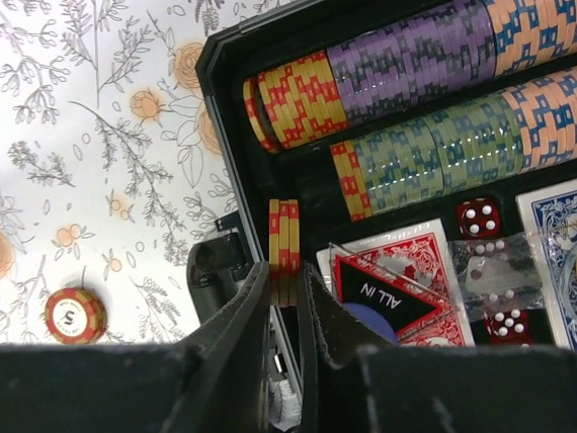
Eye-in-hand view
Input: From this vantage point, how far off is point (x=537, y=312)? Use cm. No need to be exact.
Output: 19 cm
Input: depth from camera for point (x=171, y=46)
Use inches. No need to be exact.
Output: 10 in
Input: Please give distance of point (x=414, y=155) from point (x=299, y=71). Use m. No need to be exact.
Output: 0.07 m
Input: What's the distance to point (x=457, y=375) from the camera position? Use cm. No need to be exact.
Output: 3 cm
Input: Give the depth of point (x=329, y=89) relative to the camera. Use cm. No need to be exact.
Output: 18 cm
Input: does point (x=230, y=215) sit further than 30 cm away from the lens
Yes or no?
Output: no
